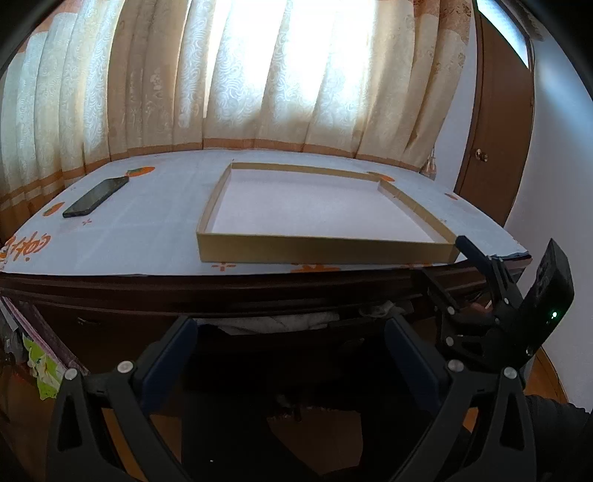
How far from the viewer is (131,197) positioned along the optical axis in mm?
311

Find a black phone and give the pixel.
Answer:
(96,197)

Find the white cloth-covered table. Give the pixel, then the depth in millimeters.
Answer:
(148, 237), 224 millimeters

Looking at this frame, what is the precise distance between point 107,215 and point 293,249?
0.289 meters

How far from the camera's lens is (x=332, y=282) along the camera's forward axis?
21.6cm

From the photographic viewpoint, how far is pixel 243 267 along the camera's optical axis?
0.206 meters

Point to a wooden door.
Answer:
(497,148)

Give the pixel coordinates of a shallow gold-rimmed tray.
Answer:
(326, 250)

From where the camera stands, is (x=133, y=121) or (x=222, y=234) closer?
(x=222, y=234)

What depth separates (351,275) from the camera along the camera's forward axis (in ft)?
0.740

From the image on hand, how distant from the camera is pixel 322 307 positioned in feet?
0.764

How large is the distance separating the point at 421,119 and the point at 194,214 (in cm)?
88.7

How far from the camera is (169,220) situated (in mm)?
259

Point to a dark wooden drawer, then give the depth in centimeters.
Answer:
[282, 330], 22.9 centimeters

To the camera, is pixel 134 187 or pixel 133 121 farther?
pixel 133 121

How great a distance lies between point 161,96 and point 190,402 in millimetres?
767

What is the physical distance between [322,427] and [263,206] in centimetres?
72.1

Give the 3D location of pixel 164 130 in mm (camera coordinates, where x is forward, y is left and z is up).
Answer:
(562, 404, 394)

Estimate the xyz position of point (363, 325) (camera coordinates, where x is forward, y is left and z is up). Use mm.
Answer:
(254, -88, -87)

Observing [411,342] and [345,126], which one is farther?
[345,126]

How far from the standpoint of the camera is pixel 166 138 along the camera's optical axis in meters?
0.584

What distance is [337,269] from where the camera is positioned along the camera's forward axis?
8.59 inches
